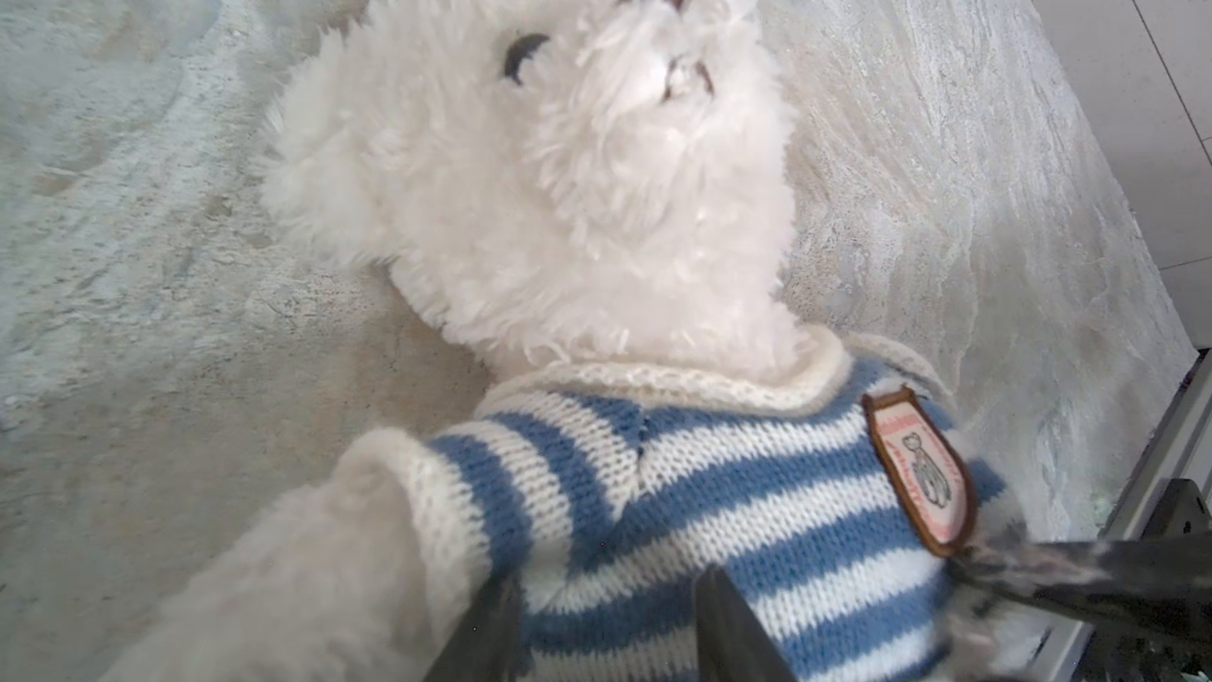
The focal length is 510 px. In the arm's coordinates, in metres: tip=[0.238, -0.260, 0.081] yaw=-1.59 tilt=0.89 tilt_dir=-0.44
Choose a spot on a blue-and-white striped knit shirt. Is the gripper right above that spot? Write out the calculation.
Blue-and-white striped knit shirt: at (588, 494)
Spot straight below the gripper: (601, 596)
Error right in the picture ≈ -0.005 m
Error up in the picture ≈ 0.017 m
Picture right, in the arm's axes = (cos(yaw), sin(yaw)) = (cos(-1.59), sin(-1.59)) = (-0.019, -1.000)
Picture up, in the arm's axes = (-sin(yaw), cos(yaw)) = (1.000, -0.019)
Move = error right · picture right + error up · picture up = -0.005 · (-0.019, -1.000) + 0.017 · (1.000, -0.019) = (0.017, 0.005) m
Target = tip + move = (0.238, -0.260) + (0.017, 0.005) = (0.255, -0.255) m
Distance to move = √(0.017² + 0.005²) = 0.018 m
Lined up (within 0.02 m)? 0.018 < 0.02, so yes
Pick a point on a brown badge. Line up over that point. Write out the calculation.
Brown badge: at (926, 471)
Spot straight below the gripper: (601, 596)
Error right in the picture ≈ 0.077 m
Error up in the picture ≈ 0.019 m
Picture right, in the arm's axes = (cos(yaw), sin(yaw)) = (cos(-1.59), sin(-1.59)) = (-0.019, -1.000)
Picture up, in the arm's axes = (-sin(yaw), cos(yaw)) = (1.000, -0.019)
Move = error right · picture right + error up · picture up = 0.077 · (-0.019, -1.000) + 0.019 · (1.000, -0.019) = (0.018, -0.077) m
Target = tip + move = (0.238, -0.260) + (0.018, -0.077) = (0.256, -0.337) m
Distance to move = √(0.018² + (-0.077)²) = 0.079 m
Lined up to begin with (within 0.02 m)? 0.079 ≥ 0.02, so no
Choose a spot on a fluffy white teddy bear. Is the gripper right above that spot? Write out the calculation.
Fluffy white teddy bear: at (532, 139)
Spot straight below the gripper: (601, 596)
Error right in the picture ≈ -0.018 m
Error up in the picture ≈ 0.084 m
Picture right, in the arm's axes = (cos(yaw), sin(yaw)) = (cos(-1.59), sin(-1.59)) = (-0.019, -1.000)
Picture up, in the arm's axes = (-sin(yaw), cos(yaw)) = (1.000, -0.019)
Move = error right · picture right + error up · picture up = -0.018 · (-0.019, -1.000) + 0.084 · (1.000, -0.019) = (0.084, 0.016) m
Target = tip + move = (0.238, -0.260) + (0.084, 0.016) = (0.322, -0.244) m
Distance to move = √(0.084² + 0.016²) = 0.086 m
Lined up (within 0.02 m)? 0.086 ≥ 0.02, so no
